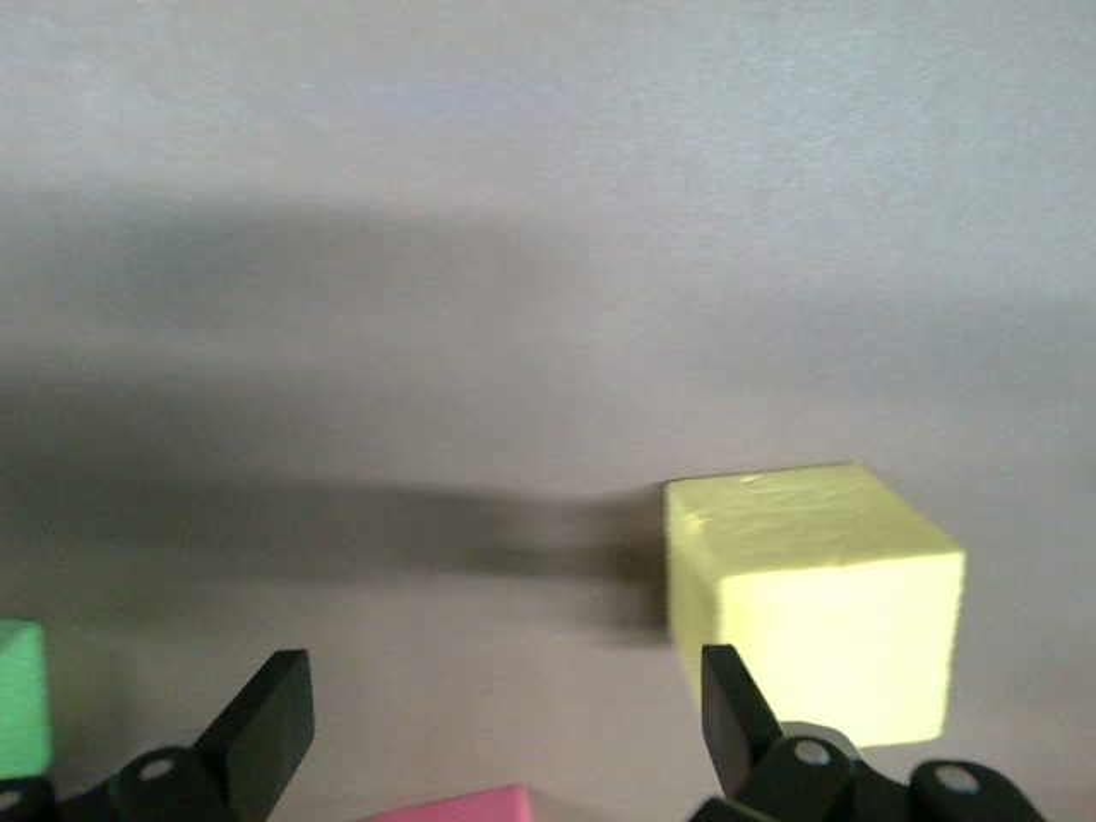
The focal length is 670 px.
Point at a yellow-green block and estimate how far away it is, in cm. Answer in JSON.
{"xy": [809, 569], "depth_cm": 17.1}
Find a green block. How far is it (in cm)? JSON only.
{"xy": [31, 697], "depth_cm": 22.8}
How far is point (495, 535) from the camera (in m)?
0.220
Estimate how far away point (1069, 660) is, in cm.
24.7
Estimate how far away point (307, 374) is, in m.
0.200
